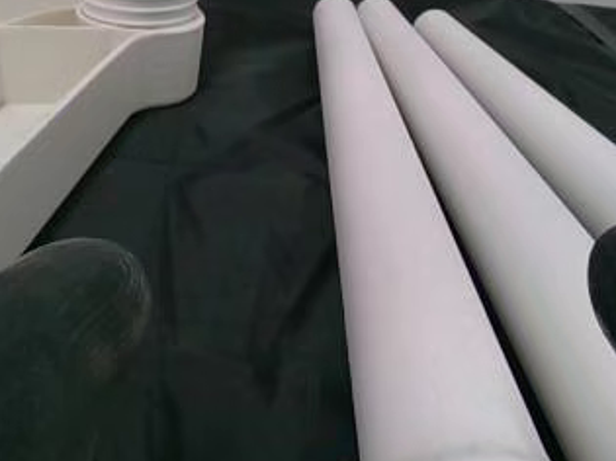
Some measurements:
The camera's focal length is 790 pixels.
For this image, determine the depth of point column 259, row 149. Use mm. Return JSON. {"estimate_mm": 291}
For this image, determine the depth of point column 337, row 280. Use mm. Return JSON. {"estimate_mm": 224}
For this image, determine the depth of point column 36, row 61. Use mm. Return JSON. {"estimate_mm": 282}
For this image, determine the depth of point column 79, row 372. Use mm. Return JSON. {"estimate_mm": 72}
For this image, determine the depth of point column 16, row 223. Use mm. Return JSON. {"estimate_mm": 202}
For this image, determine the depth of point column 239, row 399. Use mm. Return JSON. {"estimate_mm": 179}
